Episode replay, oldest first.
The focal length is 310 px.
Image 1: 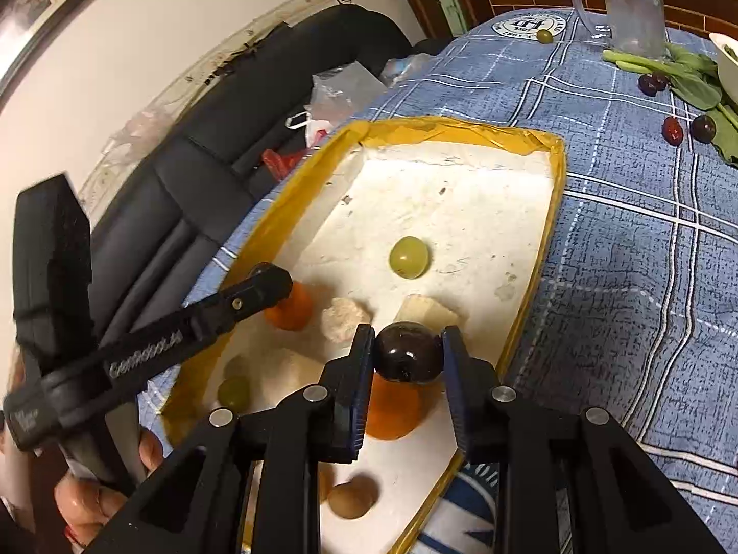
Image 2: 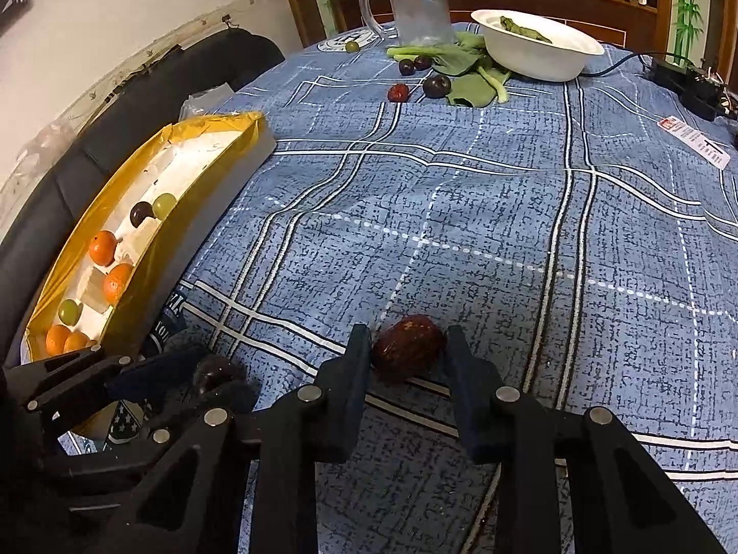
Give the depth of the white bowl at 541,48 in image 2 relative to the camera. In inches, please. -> 9 inches
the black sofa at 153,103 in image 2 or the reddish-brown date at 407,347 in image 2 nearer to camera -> the reddish-brown date
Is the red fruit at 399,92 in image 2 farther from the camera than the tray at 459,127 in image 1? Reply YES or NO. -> YES
